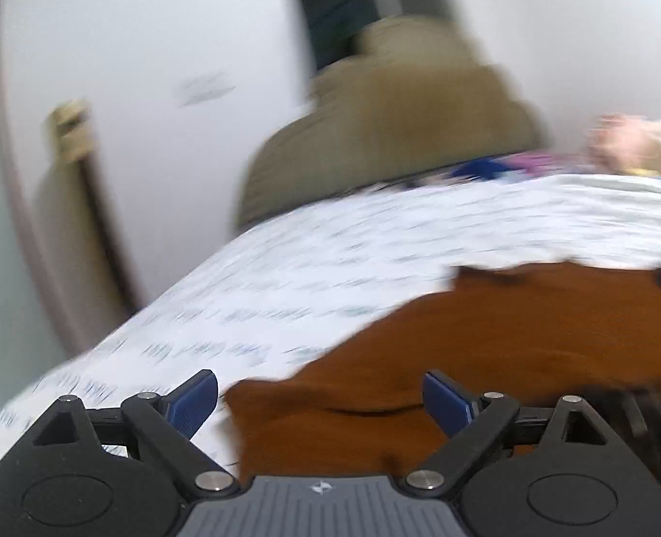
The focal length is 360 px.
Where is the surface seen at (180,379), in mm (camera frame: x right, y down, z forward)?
(-135, 99, 293)

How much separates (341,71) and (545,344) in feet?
4.46

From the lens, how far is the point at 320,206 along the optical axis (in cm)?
84.6

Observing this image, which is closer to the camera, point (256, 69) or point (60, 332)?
point (60, 332)

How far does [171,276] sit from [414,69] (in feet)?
4.48

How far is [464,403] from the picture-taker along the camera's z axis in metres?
0.10

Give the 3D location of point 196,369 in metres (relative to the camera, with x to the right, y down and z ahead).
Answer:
(-0.122, 0.092, 0.304)

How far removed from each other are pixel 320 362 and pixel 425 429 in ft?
0.40

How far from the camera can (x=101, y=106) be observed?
95.4cm

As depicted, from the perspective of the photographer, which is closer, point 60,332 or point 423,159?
point 60,332

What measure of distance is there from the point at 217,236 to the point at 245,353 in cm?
99.9

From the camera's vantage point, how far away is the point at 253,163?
1219 millimetres

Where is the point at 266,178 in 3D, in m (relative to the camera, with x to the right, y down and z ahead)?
(-0.226, -0.323, 1.248)

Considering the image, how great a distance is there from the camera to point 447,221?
60.5 centimetres

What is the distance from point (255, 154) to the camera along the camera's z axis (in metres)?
1.26

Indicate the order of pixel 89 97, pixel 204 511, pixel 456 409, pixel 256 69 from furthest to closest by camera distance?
1. pixel 256 69
2. pixel 89 97
3. pixel 456 409
4. pixel 204 511

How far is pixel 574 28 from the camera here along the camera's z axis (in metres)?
1.53

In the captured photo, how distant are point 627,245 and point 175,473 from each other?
561mm

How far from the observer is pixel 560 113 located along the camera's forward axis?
6.309 feet

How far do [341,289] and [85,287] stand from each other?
1058 millimetres

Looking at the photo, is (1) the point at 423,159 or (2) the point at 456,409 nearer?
(2) the point at 456,409

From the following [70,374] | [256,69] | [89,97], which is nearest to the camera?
[70,374]

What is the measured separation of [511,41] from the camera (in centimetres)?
179.6
